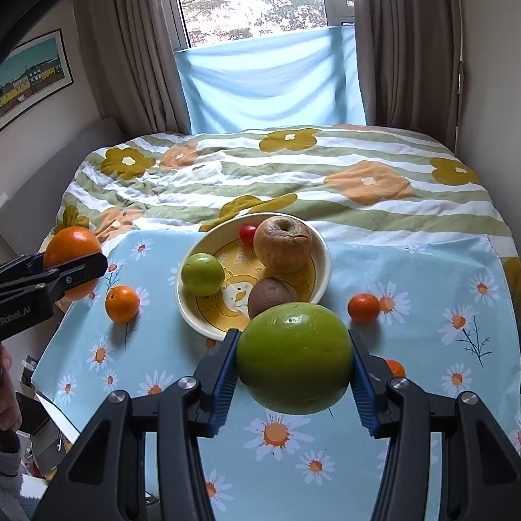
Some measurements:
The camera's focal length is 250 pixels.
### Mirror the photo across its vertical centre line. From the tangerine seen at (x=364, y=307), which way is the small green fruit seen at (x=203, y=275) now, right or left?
right

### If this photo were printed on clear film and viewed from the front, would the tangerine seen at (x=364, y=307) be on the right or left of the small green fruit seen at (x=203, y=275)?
right

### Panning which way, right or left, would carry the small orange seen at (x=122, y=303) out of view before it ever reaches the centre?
right

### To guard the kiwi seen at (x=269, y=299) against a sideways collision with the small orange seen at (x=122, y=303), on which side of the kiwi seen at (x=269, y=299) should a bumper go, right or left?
left

